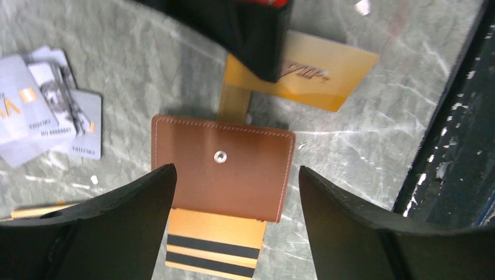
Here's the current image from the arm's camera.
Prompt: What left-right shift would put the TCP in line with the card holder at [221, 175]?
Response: left: 1.3 cm

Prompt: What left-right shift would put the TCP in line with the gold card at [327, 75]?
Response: right: 5.7 cm

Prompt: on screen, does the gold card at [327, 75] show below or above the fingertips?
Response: above

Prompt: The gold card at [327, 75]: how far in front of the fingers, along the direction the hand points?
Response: 5.3 cm

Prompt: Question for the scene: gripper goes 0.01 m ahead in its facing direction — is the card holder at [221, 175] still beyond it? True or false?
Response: true

